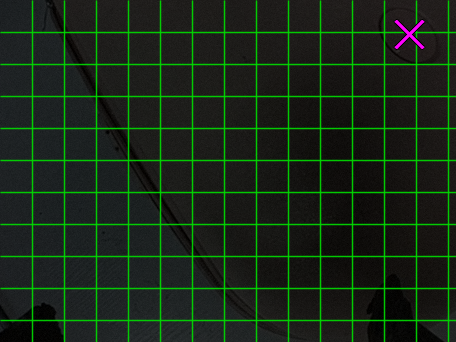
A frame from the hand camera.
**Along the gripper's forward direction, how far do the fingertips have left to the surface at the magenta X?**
About 7.1 cm.

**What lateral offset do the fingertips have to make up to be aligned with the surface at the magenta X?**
Something like 7.8 cm to the right.

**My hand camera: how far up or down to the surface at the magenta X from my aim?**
Shift 7.1 cm up to line up.

